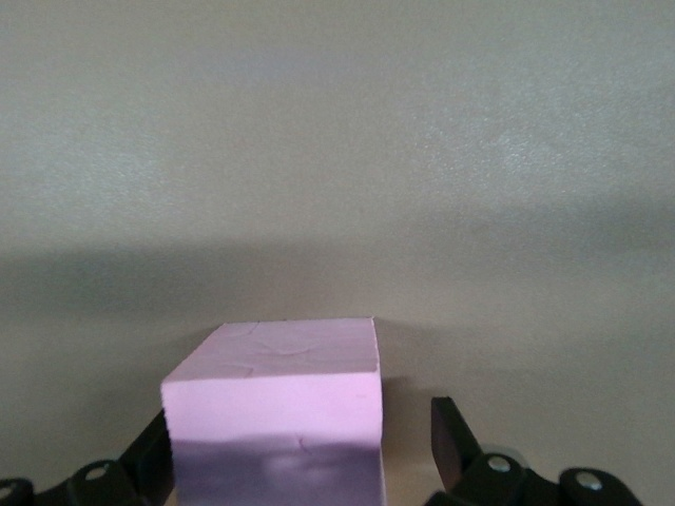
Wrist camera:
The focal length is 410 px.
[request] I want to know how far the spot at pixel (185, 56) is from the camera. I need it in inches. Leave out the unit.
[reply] 6
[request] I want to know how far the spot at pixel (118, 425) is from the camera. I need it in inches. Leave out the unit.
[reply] 7
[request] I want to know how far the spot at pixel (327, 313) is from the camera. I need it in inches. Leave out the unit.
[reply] 7
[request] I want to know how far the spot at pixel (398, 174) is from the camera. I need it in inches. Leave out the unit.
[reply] 7
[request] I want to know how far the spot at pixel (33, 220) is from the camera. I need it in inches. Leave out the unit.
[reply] 7
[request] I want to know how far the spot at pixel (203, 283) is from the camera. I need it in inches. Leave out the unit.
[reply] 7
